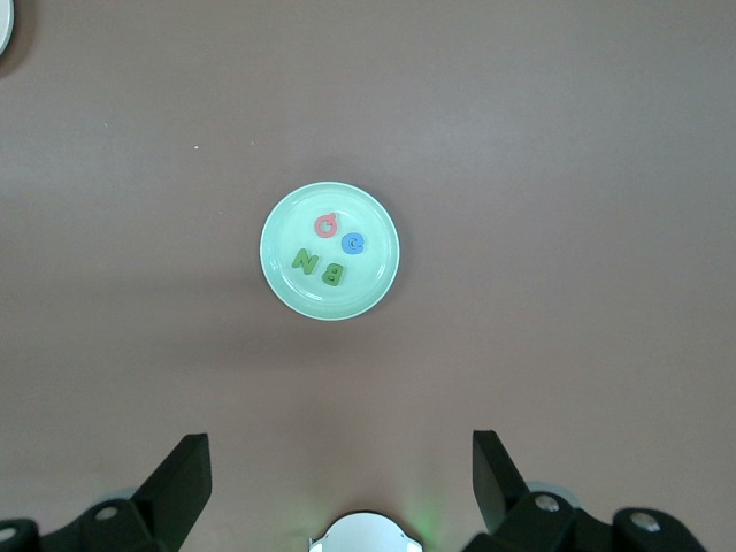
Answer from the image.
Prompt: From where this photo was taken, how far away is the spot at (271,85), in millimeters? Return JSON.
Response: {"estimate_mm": 619}

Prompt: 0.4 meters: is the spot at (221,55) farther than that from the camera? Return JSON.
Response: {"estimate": true}

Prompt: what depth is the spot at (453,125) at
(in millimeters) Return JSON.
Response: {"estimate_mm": 621}

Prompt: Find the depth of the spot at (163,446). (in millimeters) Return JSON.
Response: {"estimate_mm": 725}

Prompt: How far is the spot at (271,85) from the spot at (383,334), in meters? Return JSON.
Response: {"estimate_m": 0.392}

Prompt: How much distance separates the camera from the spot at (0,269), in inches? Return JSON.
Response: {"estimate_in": 26.7}

